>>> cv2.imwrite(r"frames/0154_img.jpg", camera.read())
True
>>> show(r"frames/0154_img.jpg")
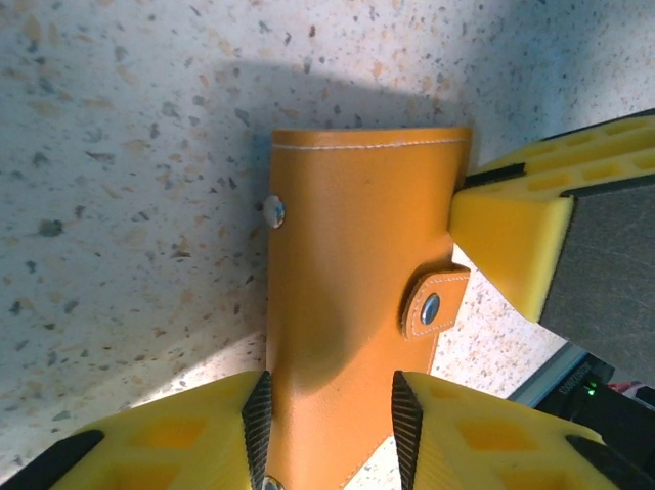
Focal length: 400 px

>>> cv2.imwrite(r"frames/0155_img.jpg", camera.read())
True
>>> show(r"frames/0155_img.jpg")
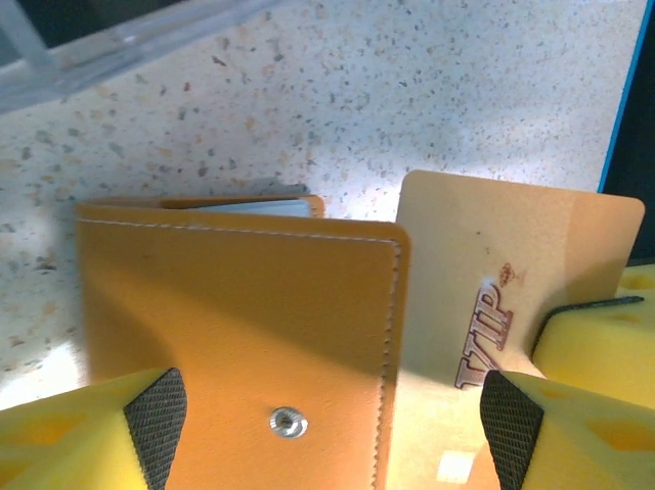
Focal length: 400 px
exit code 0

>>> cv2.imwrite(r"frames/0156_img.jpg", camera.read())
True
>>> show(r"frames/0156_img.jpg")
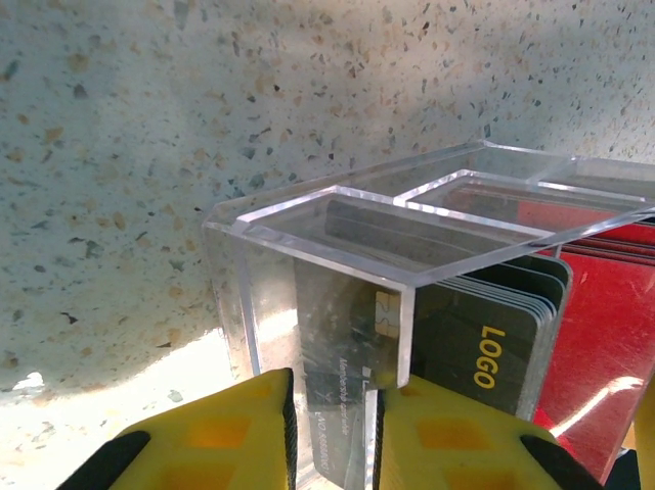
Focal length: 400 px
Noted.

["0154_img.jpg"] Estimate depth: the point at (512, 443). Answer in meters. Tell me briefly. Roughly 0.065 metres from the viewpoint.
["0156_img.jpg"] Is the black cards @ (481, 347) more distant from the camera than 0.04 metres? Yes
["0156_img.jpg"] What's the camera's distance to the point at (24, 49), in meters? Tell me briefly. Roughly 0.061 metres from the viewpoint.
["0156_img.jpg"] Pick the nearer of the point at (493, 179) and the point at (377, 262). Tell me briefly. The point at (377, 262), by the look of it.
